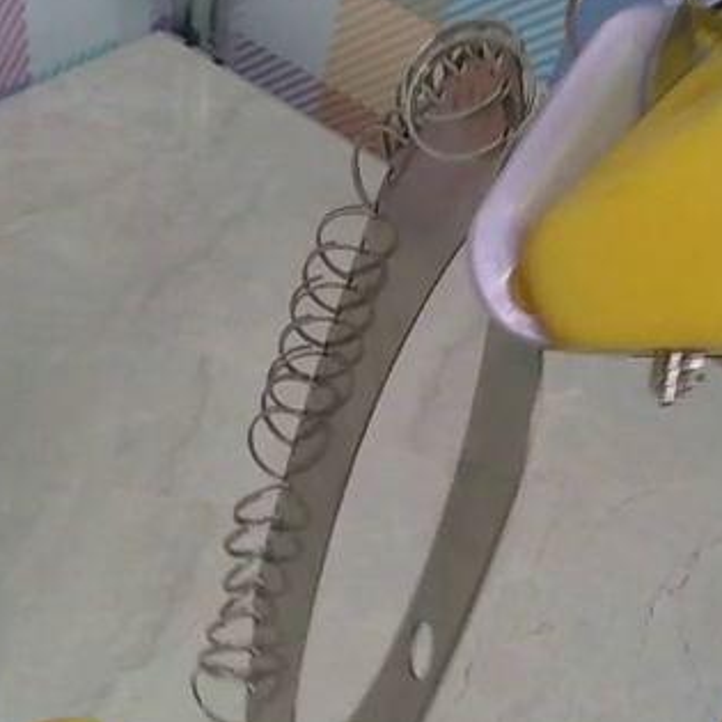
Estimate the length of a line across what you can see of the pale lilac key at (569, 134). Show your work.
Actual size ≈ 4.3 cm
Edges: (495, 318), (619, 13)
Size in the image = sqrt((619 - 495)^2 + (318 - 13)^2) = 329 px
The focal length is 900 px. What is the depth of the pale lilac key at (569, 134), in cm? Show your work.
Depth = focal length * actual size / size in the image = 900 * 4.3 / 329 = 11.8 cm
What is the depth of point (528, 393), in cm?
12.1
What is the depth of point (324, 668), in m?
0.408
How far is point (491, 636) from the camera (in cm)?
44.0
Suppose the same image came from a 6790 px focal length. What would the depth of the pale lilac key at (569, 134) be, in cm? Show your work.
Depth = focal length * actual size / size in the image = 6790 * 4.3 / 329 = 88.7 cm
